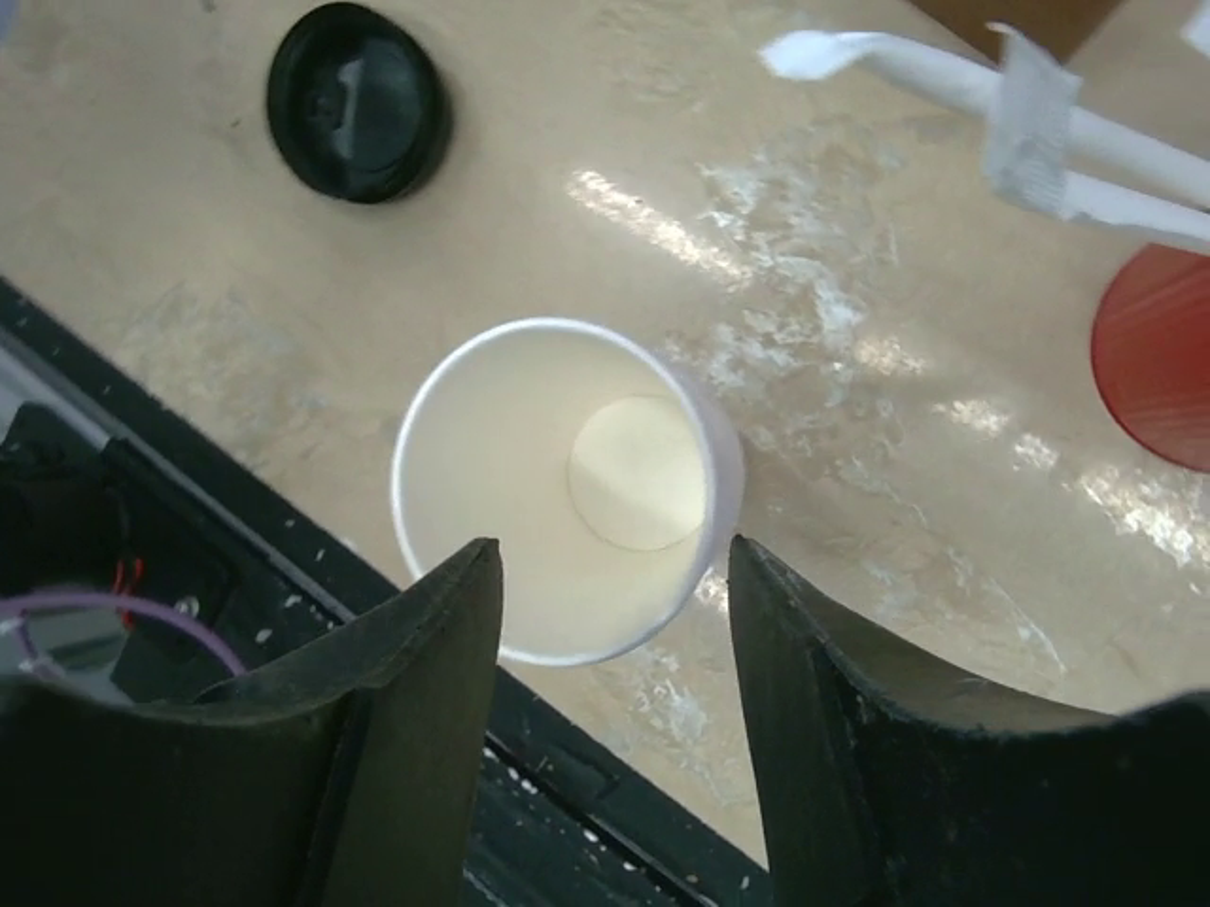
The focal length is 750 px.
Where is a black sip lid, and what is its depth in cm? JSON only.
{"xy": [360, 102], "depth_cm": 38.1}
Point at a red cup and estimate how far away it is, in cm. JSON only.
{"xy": [1154, 320], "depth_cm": 24.3}
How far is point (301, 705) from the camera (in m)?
0.066
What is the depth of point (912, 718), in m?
0.057
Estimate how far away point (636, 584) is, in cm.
24.1
